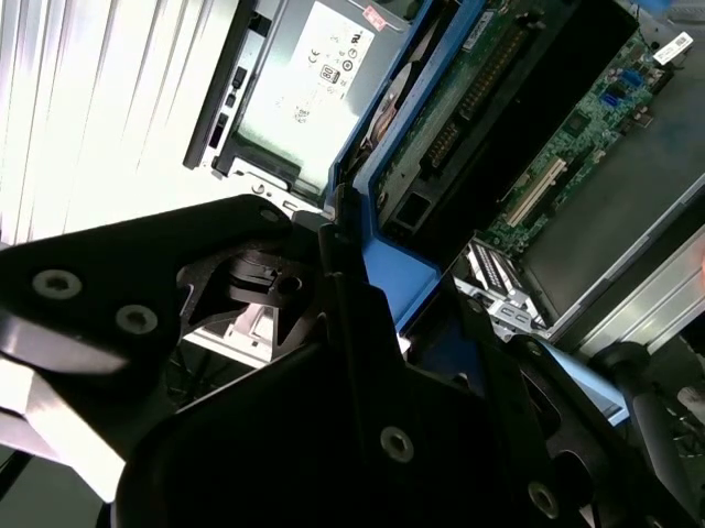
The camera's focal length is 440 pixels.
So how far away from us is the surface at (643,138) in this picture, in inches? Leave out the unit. 16.2
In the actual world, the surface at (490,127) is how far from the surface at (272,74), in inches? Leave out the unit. 8.6
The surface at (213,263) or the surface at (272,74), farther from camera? surface at (272,74)
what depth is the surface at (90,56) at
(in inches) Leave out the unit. 17.5
